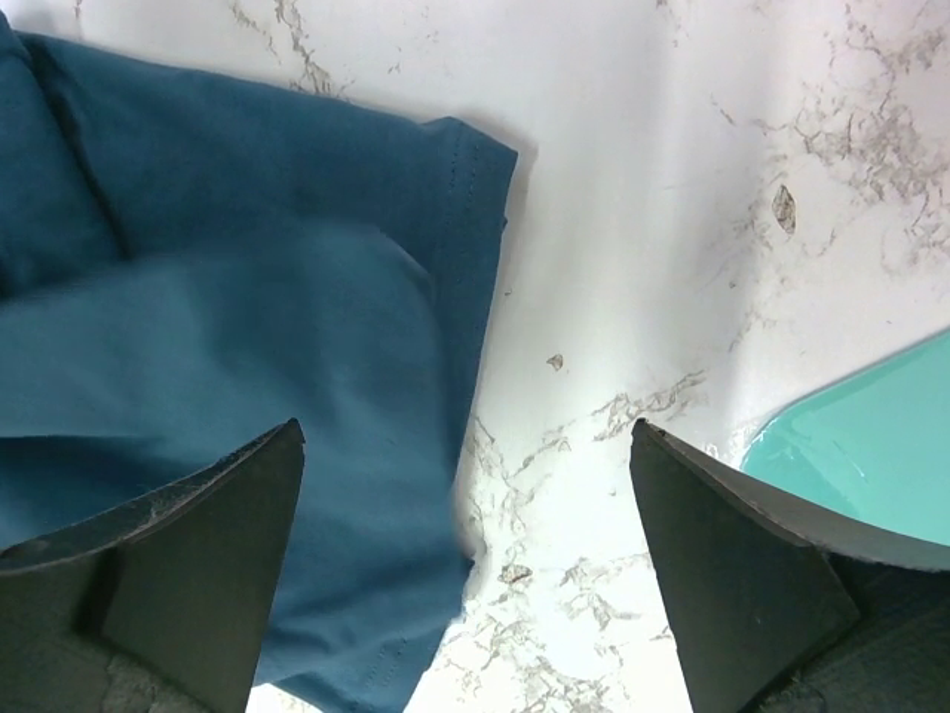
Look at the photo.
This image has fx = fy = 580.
State the lateral offset of the blue cloth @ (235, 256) with respect to the gripper tips. Measure in centimetres.
=> 8.2 cm left.
Give the depth of the blue cloth relative to the camera. Measure in centimetres.
=> 20.5 cm.
